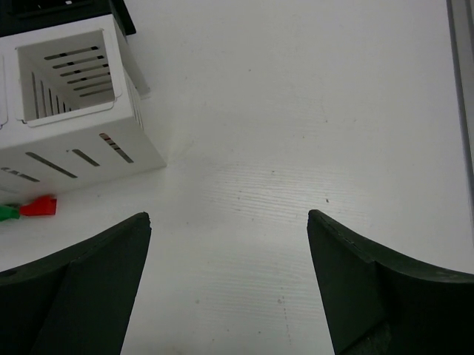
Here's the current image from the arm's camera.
> Suppose a robot drags the white container @ [72, 84] a little to the left. Relative to the image, is that toward the centre or away from the centre?
away from the centre
> Would cropping away the right half of this picture keep the part of the black bin @ [22, 16] in view?
yes
